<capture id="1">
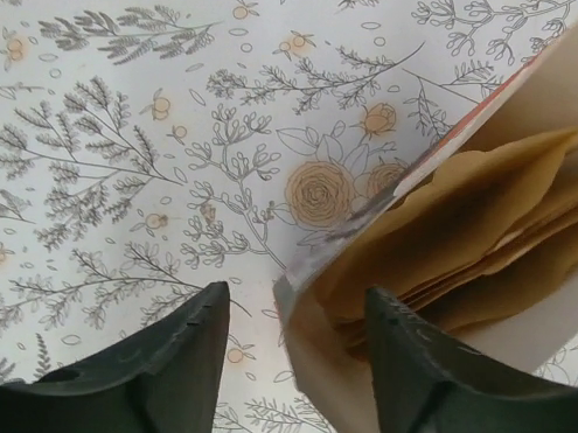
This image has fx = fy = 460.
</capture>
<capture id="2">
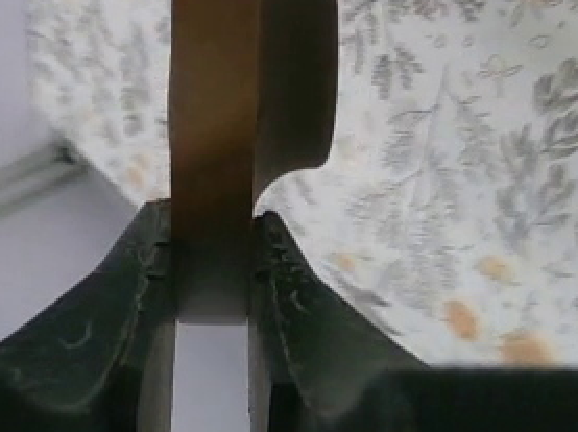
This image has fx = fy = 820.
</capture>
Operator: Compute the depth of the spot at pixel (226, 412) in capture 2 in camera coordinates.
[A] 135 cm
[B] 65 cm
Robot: B
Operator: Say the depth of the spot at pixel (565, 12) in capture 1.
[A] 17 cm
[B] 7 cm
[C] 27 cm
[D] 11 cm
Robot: C
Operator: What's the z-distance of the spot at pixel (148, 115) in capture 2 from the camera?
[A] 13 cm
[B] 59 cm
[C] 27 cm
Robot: B
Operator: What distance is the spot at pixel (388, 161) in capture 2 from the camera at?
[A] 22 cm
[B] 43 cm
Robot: B
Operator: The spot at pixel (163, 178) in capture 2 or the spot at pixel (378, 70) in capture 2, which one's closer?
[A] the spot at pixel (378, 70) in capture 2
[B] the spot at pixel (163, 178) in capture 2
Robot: A
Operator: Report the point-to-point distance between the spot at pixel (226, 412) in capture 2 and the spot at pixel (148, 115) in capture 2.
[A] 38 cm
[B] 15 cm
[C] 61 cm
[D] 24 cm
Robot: D
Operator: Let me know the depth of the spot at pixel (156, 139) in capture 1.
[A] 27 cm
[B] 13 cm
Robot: A
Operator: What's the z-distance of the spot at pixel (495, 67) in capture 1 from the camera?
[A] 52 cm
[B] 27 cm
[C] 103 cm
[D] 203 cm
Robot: B
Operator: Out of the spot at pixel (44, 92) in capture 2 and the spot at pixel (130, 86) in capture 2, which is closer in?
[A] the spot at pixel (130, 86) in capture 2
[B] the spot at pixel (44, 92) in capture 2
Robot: A
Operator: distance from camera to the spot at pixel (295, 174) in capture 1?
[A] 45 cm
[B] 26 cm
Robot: B
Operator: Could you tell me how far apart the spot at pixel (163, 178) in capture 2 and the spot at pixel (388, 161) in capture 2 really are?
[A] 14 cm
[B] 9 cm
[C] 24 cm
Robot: C
